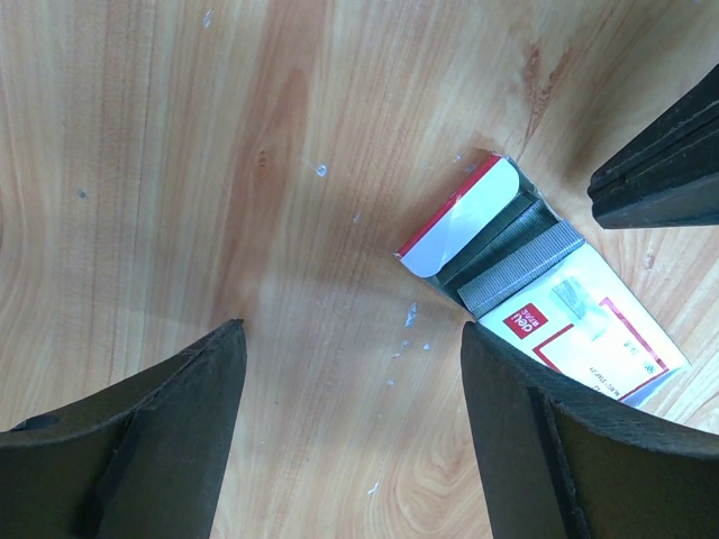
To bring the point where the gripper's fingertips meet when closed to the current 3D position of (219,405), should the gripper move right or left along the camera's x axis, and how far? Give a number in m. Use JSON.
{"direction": "left", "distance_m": 0.032}

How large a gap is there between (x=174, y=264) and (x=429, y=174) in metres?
0.077

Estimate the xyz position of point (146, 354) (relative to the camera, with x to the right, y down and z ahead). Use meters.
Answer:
(-0.068, 0.027, 0.154)

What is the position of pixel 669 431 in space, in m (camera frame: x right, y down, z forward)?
(0.046, 0.024, 0.072)

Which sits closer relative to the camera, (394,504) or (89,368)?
(89,368)

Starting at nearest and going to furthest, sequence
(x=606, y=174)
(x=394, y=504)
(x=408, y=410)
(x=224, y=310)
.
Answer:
(x=606, y=174), (x=224, y=310), (x=408, y=410), (x=394, y=504)

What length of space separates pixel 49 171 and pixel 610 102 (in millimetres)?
149

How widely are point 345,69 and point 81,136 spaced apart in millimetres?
70

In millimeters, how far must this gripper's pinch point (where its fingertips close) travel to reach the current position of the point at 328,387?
28

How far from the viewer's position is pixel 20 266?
13.8 centimetres

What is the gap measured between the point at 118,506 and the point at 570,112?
0.133 m

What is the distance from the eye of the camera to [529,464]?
3.57 inches

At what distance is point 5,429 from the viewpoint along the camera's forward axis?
0.536ft

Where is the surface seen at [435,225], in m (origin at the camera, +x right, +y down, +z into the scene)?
(0.020, -0.012, 0.131)

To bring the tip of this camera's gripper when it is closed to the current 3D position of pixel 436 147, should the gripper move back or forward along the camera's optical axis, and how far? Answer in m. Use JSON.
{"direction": "back", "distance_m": 0.018}

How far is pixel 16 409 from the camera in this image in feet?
0.524

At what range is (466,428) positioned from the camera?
6.99 inches

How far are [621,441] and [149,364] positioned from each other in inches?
5.43

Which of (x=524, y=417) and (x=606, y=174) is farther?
(x=606, y=174)

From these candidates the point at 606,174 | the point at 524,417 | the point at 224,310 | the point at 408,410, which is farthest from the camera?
the point at 408,410

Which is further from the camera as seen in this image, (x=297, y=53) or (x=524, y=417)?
(x=297, y=53)

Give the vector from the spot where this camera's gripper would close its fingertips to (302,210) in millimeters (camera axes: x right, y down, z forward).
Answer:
(-14, -35, -13)

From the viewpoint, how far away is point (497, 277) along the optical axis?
0.137m

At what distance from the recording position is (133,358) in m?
0.154

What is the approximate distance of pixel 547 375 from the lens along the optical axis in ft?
0.329

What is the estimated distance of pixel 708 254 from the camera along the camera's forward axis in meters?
0.151

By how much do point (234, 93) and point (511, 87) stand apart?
71 millimetres
